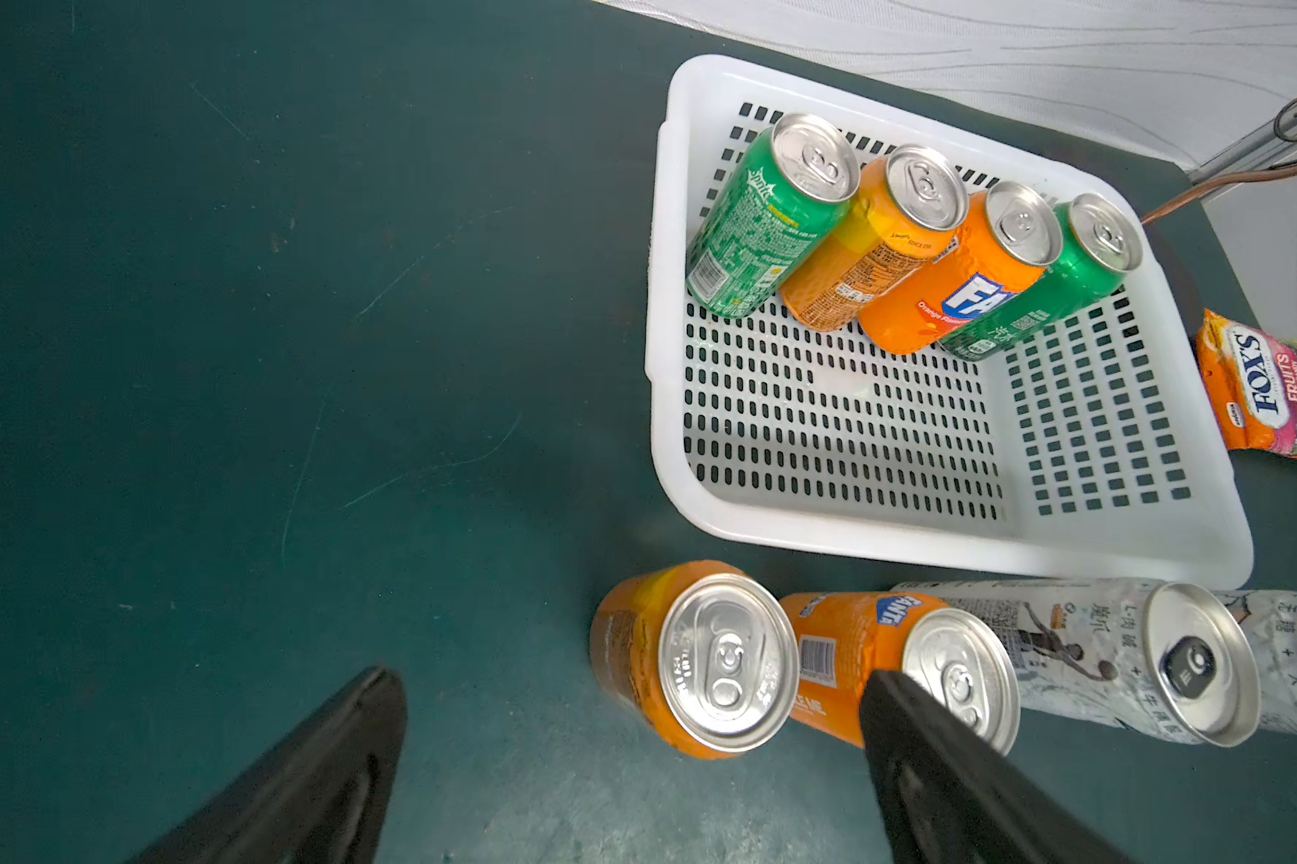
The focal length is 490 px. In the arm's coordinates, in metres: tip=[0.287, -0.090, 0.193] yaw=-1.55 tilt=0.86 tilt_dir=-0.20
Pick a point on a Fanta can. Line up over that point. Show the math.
Fanta can: pixel (905, 633)
Where the gripper would land: (549, 650)
Offset right in the picture ≈ 0.129 m
Offset up in the picture ≈ 0.008 m
Picture right, in the arm's axes = (cos(yaw), sin(yaw)) = (cos(-1.55), sin(-1.55)) = (0.021, -1.000)
Picture up, in the arm's axes = (-sin(yaw), cos(yaw)) = (1.000, 0.021)
Move = offset right * picture right + offset up * picture up = 0.129 * (0.021, -1.000) + 0.008 * (1.000, 0.021) = (0.011, -0.129) m
Goal = tip + move = (0.287, -0.090) + (0.011, -0.129) = (0.298, -0.219) m
Distance to move = sqrt(0.011^2 + (-0.129)^2) = 0.129 m
Lined up to begin with (within 0.02 m)? 0.129 >= 0.02, so no
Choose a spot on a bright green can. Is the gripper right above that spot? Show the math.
Bright green can: pixel (794, 183)
Where the gripper would land: (549, 650)
Offset right in the picture ≈ 0.098 m
Offset up in the picture ≈ 0.206 m
Picture right, in the arm's axes = (cos(yaw), sin(yaw)) = (cos(-1.55), sin(-1.55)) = (0.021, -1.000)
Picture up, in the arm's axes = (-sin(yaw), cos(yaw)) = (1.000, 0.021)
Move = offset right * picture right + offset up * picture up = 0.098 * (0.021, -1.000) + 0.206 * (1.000, 0.021) = (0.208, -0.094) m
Goal = tip + move = (0.287, -0.090) + (0.208, -0.094) = (0.495, -0.184) m
Distance to move = sqrt(0.208^2 + (-0.094)^2) = 0.228 m
Lined up (within 0.02 m)? 0.228 >= 0.02, so no
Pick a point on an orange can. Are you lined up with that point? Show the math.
Orange can: pixel (1006, 243)
Where the gripper would land: (549, 650)
Offset right in the picture ≈ 0.233 m
Offset up in the picture ≈ 0.199 m
Picture right, in the arm's axes = (cos(yaw), sin(yaw)) = (cos(-1.55), sin(-1.55)) = (0.021, -1.000)
Picture up, in the arm's axes = (-sin(yaw), cos(yaw)) = (1.000, 0.021)
Move = offset right * picture right + offset up * picture up = 0.233 * (0.021, -1.000) + 0.199 * (1.000, 0.021) = (0.204, -0.229) m
Goal = tip + move = (0.287, -0.090) + (0.204, -0.229) = (0.491, -0.319) m
Distance to move = sqrt(0.204^2 + (-0.229)^2) = 0.307 m
Lined up (within 0.02 m)? 0.307 >= 0.02, so no
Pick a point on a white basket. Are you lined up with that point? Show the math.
White basket: pixel (1041, 461)
Where the gripper would land: (549, 650)
Offset right in the picture ≈ 0.339 m
Offset up in the picture ≈ 0.113 m
Picture right, in the arm's axes = (cos(yaw), sin(yaw)) = (cos(-1.55), sin(-1.55)) = (0.021, -1.000)
Picture up, in the arm's axes = (-sin(yaw), cos(yaw)) = (1.000, 0.021)
Move = offset right * picture right + offset up * picture up = 0.339 * (0.021, -1.000) + 0.113 * (1.000, 0.021) = (0.120, -0.337) m
Goal = tip + move = (0.287, -0.090) + (0.120, -0.337) = (0.407, -0.427) m
Distance to move = sqrt(0.120^2 + (-0.337)^2) = 0.358 m
Lined up (within 0.02 m)? 0.358 >= 0.02, so no
